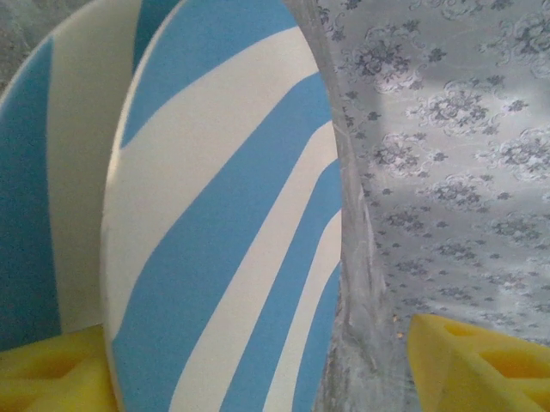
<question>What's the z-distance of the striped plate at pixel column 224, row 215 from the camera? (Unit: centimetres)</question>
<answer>roughly 8.1 cm</answer>
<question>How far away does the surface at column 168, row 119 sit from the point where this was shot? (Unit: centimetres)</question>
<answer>roughly 6.6 cm</answer>
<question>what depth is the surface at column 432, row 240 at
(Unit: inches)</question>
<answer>roughly 18.8 in</answer>
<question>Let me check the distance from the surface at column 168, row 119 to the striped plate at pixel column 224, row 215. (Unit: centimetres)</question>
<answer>roughly 2.6 cm</answer>
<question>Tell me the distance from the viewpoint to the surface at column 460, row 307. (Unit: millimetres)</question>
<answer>roughly 575 mm</answer>
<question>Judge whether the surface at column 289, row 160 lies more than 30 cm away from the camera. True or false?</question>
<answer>false</answer>
